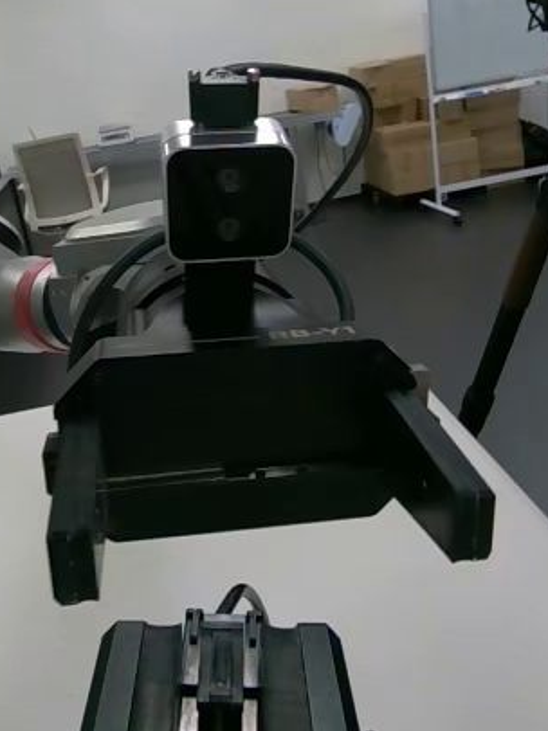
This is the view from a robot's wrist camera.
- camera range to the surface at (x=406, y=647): 0.65 meters
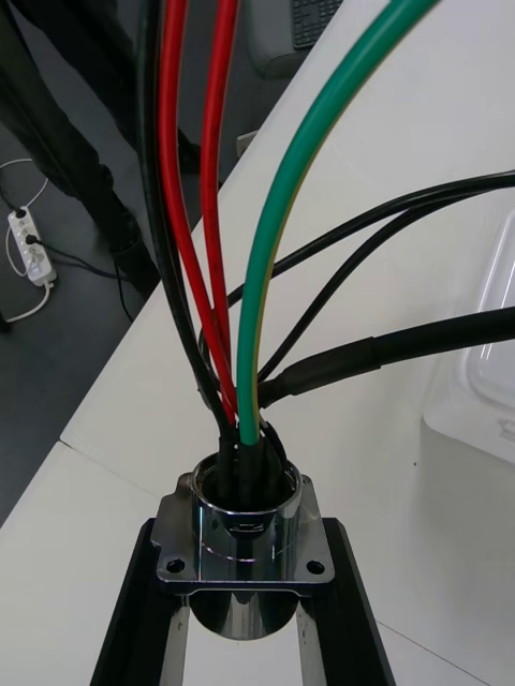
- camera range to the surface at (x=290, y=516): 0.09 meters
